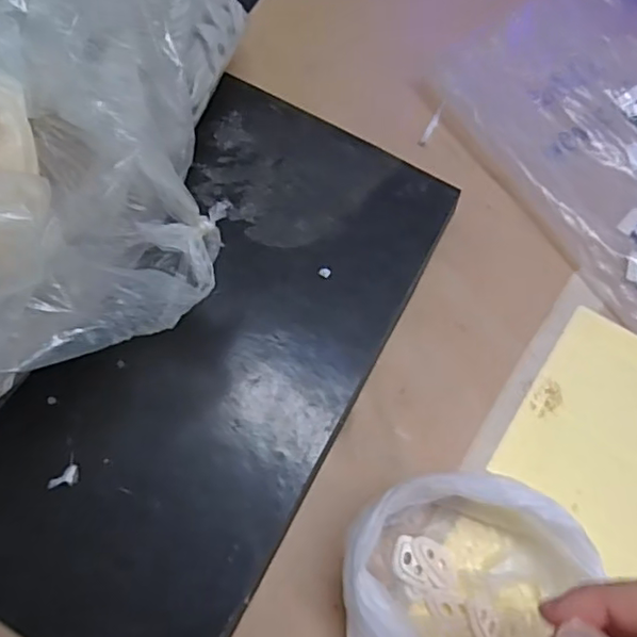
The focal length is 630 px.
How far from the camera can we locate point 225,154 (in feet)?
1.20

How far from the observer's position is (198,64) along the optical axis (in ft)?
1.08

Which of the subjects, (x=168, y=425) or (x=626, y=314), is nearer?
(x=168, y=425)

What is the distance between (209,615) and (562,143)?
33.8cm

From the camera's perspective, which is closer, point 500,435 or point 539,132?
point 500,435

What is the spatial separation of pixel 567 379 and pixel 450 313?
0.239 feet

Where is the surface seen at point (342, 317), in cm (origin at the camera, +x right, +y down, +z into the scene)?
(1.2, 0.0, 33.4)

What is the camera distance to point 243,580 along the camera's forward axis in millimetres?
288

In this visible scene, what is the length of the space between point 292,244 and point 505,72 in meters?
0.20

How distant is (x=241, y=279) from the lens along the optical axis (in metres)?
0.34

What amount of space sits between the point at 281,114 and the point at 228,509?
0.746 feet

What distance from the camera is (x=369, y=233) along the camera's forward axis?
1.163ft

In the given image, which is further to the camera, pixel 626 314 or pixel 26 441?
pixel 626 314

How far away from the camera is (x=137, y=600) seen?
0.28m

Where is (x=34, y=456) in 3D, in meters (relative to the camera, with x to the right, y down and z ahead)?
(-0.134, 0.065, 0.299)

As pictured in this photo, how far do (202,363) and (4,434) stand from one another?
0.10 metres

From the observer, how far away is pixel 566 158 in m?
0.40

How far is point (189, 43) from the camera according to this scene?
0.32m

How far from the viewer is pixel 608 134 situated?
15.84 inches

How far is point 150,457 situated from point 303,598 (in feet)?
0.32

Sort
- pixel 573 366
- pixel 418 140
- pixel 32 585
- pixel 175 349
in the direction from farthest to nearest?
pixel 418 140 → pixel 573 366 → pixel 175 349 → pixel 32 585

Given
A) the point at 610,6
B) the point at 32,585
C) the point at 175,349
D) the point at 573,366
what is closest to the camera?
the point at 32,585

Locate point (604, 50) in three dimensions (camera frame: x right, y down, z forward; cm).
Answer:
(19.6, -18.4, 43.1)
